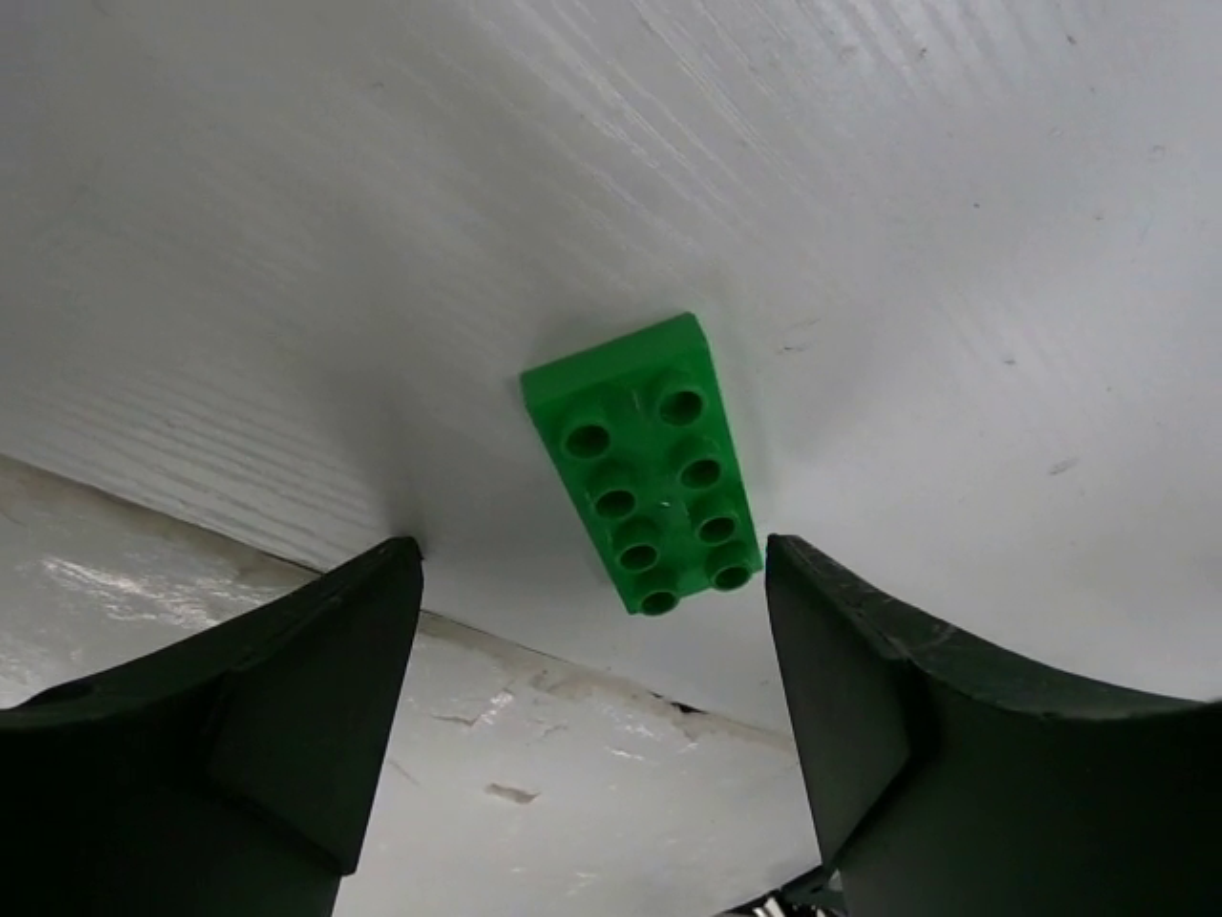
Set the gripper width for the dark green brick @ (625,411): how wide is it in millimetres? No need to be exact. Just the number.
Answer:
31
